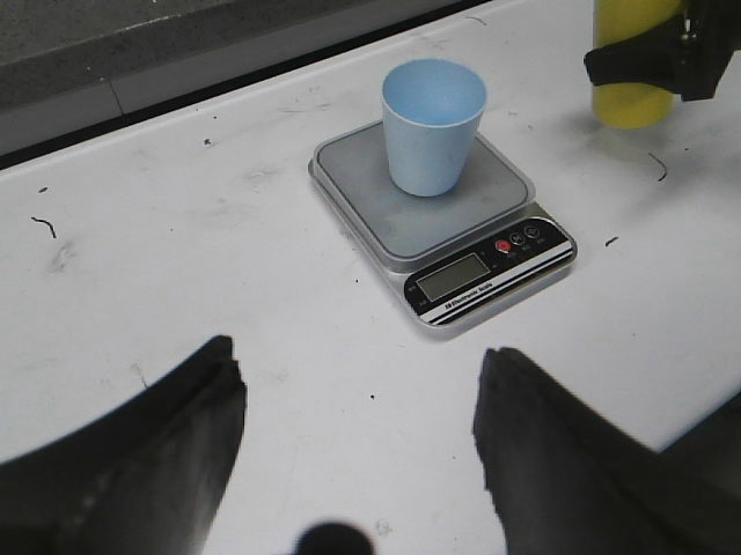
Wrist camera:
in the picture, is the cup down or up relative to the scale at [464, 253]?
up
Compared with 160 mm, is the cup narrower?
Yes
